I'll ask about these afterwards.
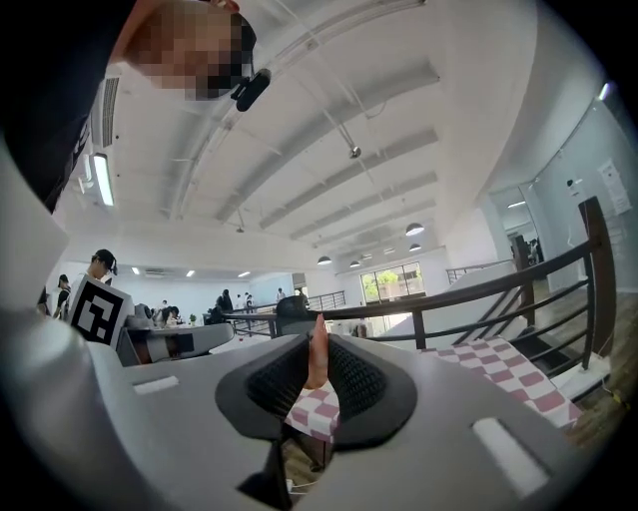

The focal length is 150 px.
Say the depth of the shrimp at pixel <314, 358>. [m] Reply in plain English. The camera sees the shrimp at pixel <314, 358> at a depth of 0.10 m.
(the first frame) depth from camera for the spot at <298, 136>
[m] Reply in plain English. The spot at <298, 136> lies at roughly 2.15 m from the camera.
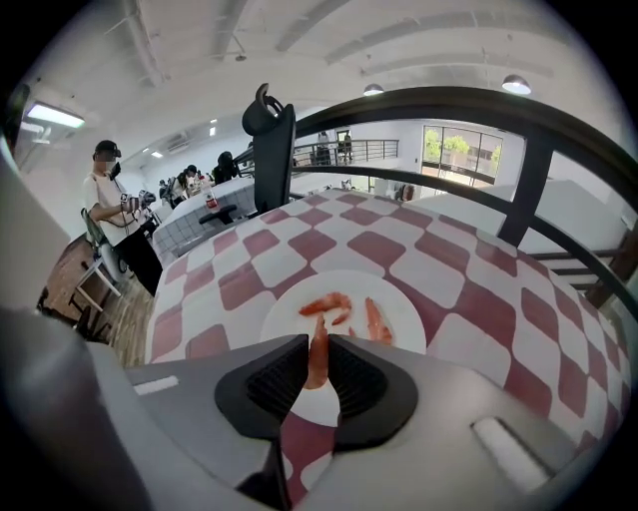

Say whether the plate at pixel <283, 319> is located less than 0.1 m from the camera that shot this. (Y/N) N
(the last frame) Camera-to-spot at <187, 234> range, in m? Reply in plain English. The range from the camera to the spot at <187, 234> is 0.78 m.
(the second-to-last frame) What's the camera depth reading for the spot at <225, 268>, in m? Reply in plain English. The spot at <225, 268> lies at roughly 3.98 m from the camera.
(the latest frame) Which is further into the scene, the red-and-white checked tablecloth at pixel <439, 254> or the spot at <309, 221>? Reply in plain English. Of the red-and-white checked tablecloth at pixel <439, 254> and the spot at <309, 221>, the one with the larger depth is the spot at <309, 221>.
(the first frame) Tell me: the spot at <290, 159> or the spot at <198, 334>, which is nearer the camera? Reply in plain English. Comparing the spot at <290, 159> and the spot at <198, 334>, the smaller distance from the camera belongs to the spot at <198, 334>.
